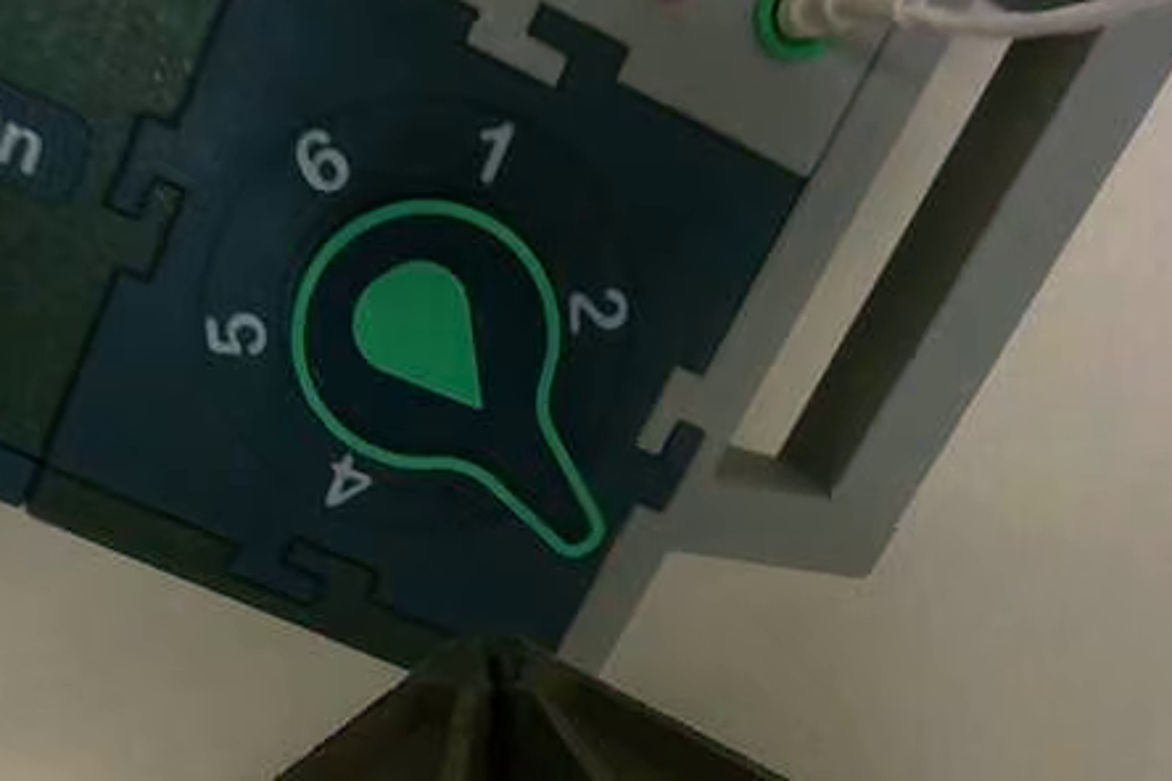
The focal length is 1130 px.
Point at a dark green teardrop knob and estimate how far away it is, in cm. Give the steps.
Location: (415, 352)
Edges: (318, 417), (557, 365)
Apparent size = sqrt((557 - 318)**2 + (417 - 365)**2) = 245 px
Actual size ~ 3.9 cm
Distance from the camera = focal length * actual size / apparent size = 1130 * 3.9 / 245 = 18.0 cm
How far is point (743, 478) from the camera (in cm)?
20.9
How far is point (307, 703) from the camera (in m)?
0.311
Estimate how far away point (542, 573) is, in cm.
20.9
